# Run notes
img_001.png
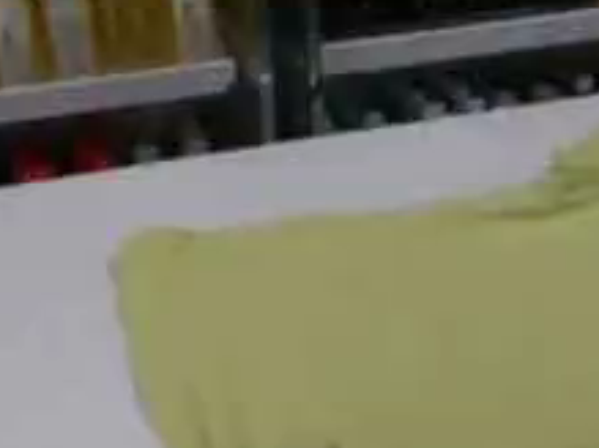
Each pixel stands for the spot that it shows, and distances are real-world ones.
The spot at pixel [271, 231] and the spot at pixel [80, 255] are 4.3in apart.
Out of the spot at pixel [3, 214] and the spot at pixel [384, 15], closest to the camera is the spot at pixel [3, 214].
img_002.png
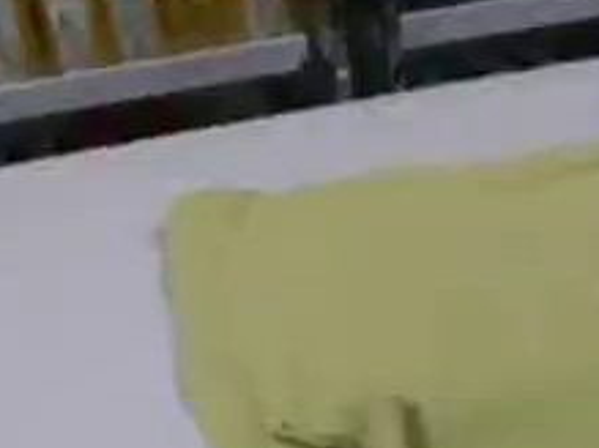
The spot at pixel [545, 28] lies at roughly 50.5in from the camera.
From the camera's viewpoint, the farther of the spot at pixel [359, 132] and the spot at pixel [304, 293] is the spot at pixel [359, 132].
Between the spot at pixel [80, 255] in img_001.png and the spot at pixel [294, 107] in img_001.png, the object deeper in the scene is the spot at pixel [294, 107] in img_001.png.
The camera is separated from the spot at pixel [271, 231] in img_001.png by 19.9in.
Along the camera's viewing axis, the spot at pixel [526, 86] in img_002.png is 21.9in out.
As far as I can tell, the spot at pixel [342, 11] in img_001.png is 46.4in from the camera.
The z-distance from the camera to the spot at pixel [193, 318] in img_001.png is 16.7in.
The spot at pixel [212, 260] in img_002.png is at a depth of 15.2in.
